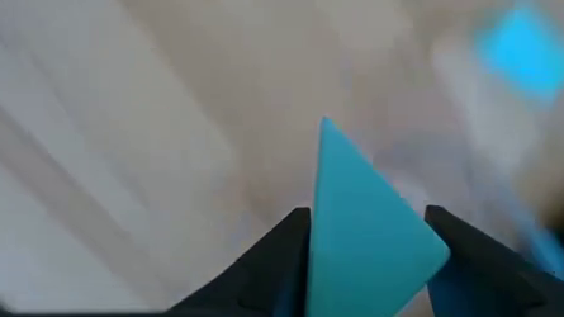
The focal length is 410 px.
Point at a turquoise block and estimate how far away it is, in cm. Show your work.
Location: (525, 52)
Edge pixels: (504, 78), (555, 27)
Size in the image = sqrt((555 - 504)^2 + (78 - 27)^2) = 72 px
Actual size ≈ 5.1 cm
Distance from the camera = focal length * actual size / size in the image = 410 * 5.1 / 72 = 29.0 cm
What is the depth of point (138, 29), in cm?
24.7
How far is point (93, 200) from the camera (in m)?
0.26
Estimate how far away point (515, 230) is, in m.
0.32
